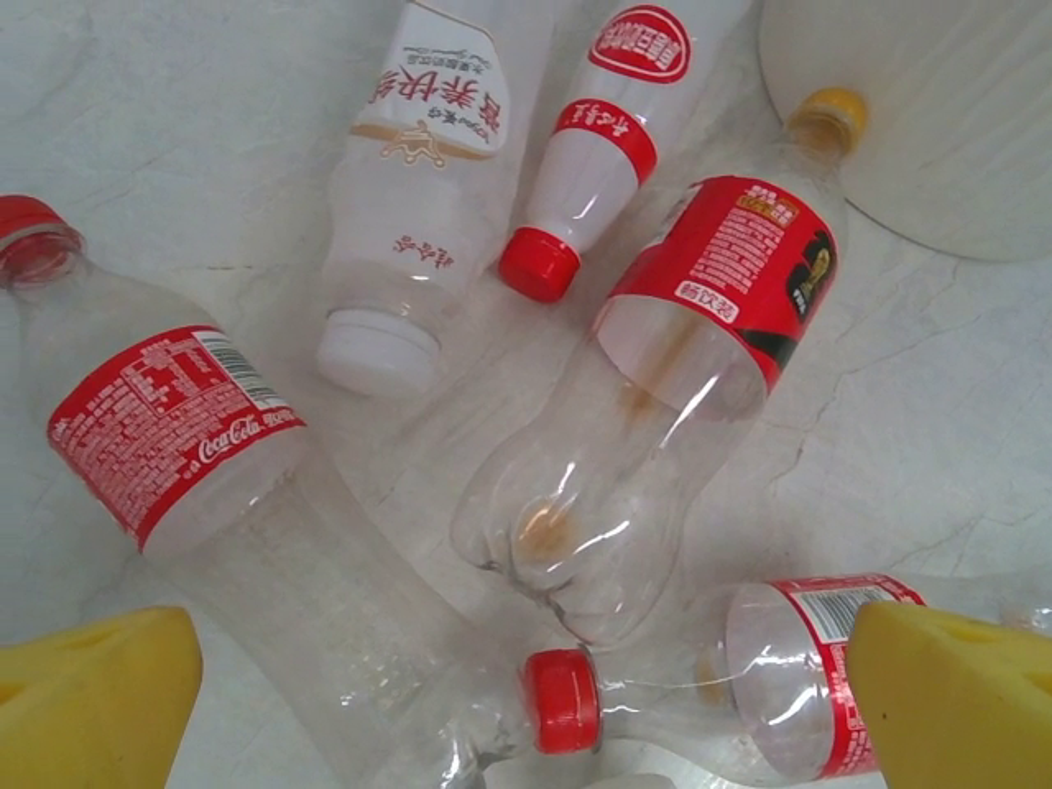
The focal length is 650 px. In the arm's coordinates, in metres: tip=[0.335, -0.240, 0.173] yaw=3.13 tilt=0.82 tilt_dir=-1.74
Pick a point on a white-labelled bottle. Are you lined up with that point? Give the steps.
White-labelled bottle: at (411, 165)
Where the gripper would land, going straight down: (450, 636)
Error right in the picture ≈ -0.023 m
Error up in the picture ≈ 0.148 m
Picture right, in the arm's axes = (cos(yaw), sin(yaw)) = (cos(3.13), sin(3.13)) = (-1.000, 0.012)
Picture up, in the arm's axes = (-sin(yaw), cos(yaw)) = (-0.012, -1.000)
Move = error right · picture right + error up · picture up = -0.023 · (-1.000, 0.012) + 0.148 · (-0.012, -1.000) = (0.021, -0.148) m
Goal = tip + move = (0.335, -0.240) + (0.021, -0.148) = (0.356, -0.388) m
Distance to move = √(0.021² + (-0.148)²) = 0.149 m
Lined up (within 0.02 m)? 0.149 ≥ 0.02, so no
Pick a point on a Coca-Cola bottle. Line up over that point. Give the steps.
Coca-Cola bottle: at (166, 429)
Where the gripper would land, going straight down: (450, 636)
Error right in the picture ≈ -0.085 m
Error up in the picture ≈ 0.054 m
Picture right, in the arm's axes = (cos(yaw), sin(yaw)) = (cos(3.13), sin(3.13)) = (-1.000, 0.012)
Picture up, in the arm's axes = (-sin(yaw), cos(yaw)) = (-0.012, -1.000)
Move = error right · picture right + error up · picture up = -0.085 · (-1.000, 0.012) + 0.054 · (-0.012, -1.000) = (0.084, -0.055) m
Goal = tip + move = (0.335, -0.240) + (0.084, -0.055) = (0.419, -0.295) m
Distance to move = √(0.084² + (-0.055)²) = 0.100 m
Already lined up (within 0.02 m)? 0.100 ≥ 0.02, so no
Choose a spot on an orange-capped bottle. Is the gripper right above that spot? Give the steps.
Orange-capped bottle: at (692, 380)
Where the gripper would land, going straight down: (450, 636)
Error right in the picture ≈ 0.074 m
Error up in the picture ≈ 0.080 m
Picture right, in the arm's axes = (cos(yaw), sin(yaw)) = (cos(3.13), sin(3.13)) = (-1.000, 0.012)
Picture up, in the arm's axes = (-sin(yaw), cos(yaw)) = (-0.012, -1.000)
Move = error right · picture right + error up · picture up = 0.074 · (-1.000, 0.012) + 0.080 · (-0.012, -1.000) = (-0.075, -0.079) m
Goal = tip + move = (0.335, -0.240) + (-0.075, -0.079) = (0.260, -0.319) m
Distance to move = √((-0.075)² + (-0.079)²) = 0.109 m
Lined up (within 0.02 m)? 0.109 ≥ 0.02, so no
